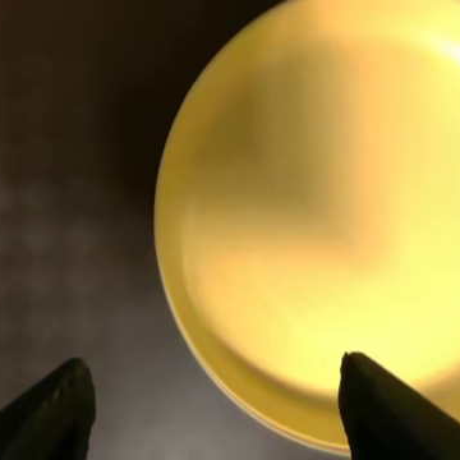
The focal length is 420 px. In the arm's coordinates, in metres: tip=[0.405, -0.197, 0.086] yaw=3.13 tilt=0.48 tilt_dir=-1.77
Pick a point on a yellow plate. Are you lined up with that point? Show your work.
Yellow plate: at (382, 216)
Where the gripper would land: (188, 314)
Offset right in the picture: about 0.085 m
Offset up in the picture: about 0.041 m
Picture right, in the arm's axes = (cos(yaw), sin(yaw)) = (cos(3.13), sin(3.13)) = (-1.000, 0.012)
Picture up, in the arm's axes = (-sin(yaw), cos(yaw)) = (-0.012, -1.000)
Move = offset right * picture right + offset up * picture up = 0.085 * (-1.000, 0.012) + 0.041 * (-0.012, -1.000) = (-0.085, -0.040) m
New position = tip + move = (0.405, -0.197) + (-0.085, -0.040) = (0.320, -0.237) m
Distance to move = sqrt((-0.085)^2 + (-0.040)^2) = 0.094 m
Lined up (within 0.02 m)? 0.094 >= 0.02, so no
